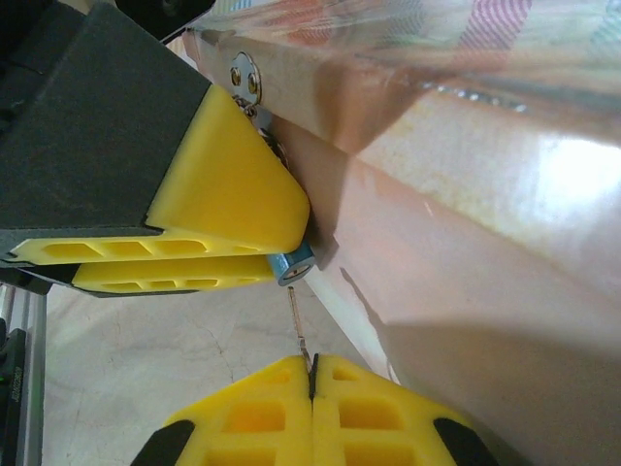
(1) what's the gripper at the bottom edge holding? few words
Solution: a thin metal key-like piece
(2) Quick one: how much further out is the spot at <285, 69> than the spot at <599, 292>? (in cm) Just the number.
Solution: 4.3
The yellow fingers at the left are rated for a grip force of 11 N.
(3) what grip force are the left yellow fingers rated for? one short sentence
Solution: They are rated for 11 N.
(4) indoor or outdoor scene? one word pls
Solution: Indoor
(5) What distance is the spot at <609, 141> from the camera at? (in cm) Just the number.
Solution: 3.2
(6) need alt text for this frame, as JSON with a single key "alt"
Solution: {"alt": "Two yellow-fingered robot grippers working on a small blue metal piece beside a pinkish panel"}
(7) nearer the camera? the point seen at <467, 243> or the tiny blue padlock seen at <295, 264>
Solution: point seen at <467, 243>
